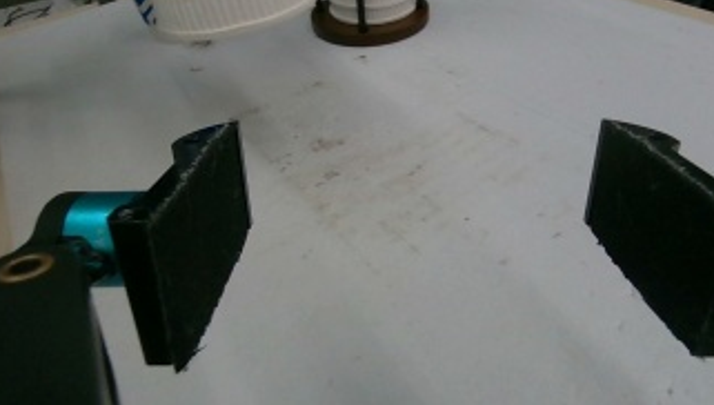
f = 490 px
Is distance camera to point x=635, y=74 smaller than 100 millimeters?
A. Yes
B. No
B
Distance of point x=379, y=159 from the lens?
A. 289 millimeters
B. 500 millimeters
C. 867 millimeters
A
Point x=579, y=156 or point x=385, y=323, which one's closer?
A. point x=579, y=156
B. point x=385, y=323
B
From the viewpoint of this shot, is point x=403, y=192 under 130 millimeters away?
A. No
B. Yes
A
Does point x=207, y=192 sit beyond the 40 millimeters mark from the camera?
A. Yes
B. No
A
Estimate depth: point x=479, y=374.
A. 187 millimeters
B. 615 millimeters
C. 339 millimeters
A
